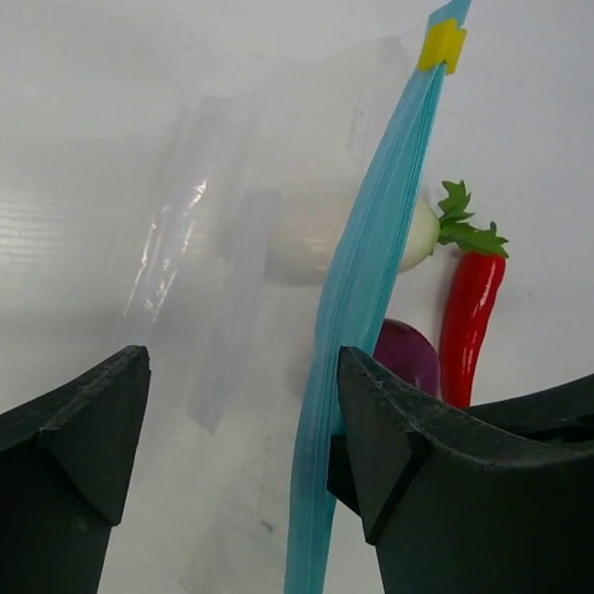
How far must the end effector move forward until its tips are level with the onion at pixel 404,352?
~8.5 cm
Would the gripper have to move left or right to meet the onion at pixel 404,352?
right
